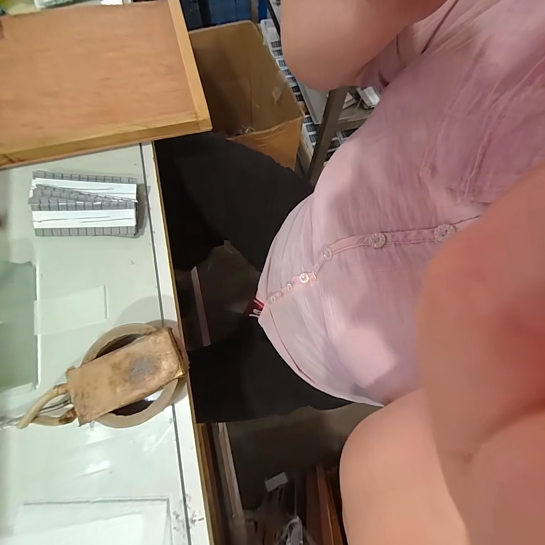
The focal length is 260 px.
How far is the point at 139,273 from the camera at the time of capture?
12.70 inches

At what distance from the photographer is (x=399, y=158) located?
0.617ft

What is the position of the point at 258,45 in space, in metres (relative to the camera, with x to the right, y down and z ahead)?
(-0.047, -0.774, 0.876)

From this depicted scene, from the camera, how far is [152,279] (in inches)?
12.68

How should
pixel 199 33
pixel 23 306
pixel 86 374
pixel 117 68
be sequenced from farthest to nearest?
1. pixel 199 33
2. pixel 117 68
3. pixel 23 306
4. pixel 86 374

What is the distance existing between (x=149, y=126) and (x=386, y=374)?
1.364ft

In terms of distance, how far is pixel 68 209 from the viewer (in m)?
0.325

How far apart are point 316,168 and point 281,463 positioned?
113.7 centimetres

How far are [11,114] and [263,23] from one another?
4.743ft

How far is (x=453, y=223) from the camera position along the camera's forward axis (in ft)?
0.584

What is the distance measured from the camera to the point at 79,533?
0.799 ft

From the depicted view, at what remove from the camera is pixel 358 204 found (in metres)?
0.215

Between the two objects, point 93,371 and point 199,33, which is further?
point 199,33

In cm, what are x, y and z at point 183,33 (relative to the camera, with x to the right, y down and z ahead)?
(-13.8, -37.2, 39.9)

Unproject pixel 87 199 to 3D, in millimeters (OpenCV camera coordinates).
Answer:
(-235, -93, 326)

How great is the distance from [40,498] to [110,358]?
0.504 ft

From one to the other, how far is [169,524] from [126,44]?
2.186ft

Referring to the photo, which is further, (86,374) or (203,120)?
(203,120)

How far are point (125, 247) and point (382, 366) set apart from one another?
32.0 centimetres

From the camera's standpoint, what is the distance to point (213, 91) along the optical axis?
92.5 centimetres

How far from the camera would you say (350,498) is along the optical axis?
0.163 metres

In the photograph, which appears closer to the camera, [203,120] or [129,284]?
[129,284]

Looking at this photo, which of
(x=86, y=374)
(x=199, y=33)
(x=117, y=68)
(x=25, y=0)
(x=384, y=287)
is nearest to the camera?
(x=384, y=287)
